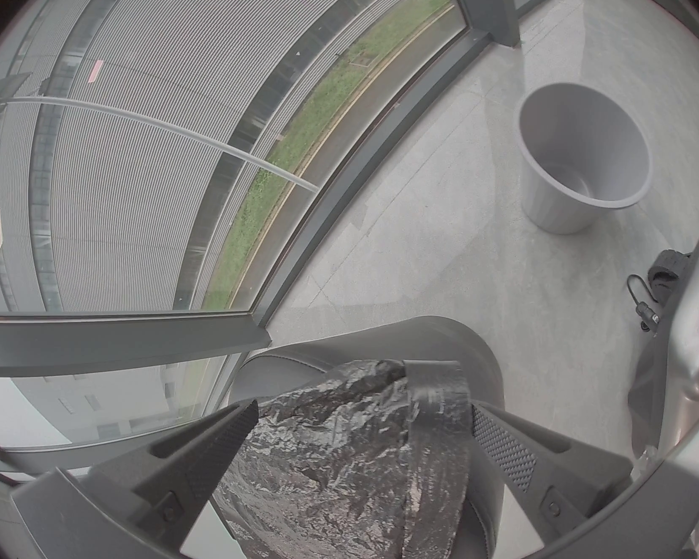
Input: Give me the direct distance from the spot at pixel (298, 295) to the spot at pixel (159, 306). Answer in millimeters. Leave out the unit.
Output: 484
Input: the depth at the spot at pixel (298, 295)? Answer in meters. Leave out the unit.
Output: 0.777
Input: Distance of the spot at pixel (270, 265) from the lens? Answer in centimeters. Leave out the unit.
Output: 78.9
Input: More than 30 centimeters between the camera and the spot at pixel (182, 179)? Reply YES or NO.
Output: YES
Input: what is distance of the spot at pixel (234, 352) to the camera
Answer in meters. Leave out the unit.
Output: 0.740
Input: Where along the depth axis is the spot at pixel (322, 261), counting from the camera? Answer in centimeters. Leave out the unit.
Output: 72.0
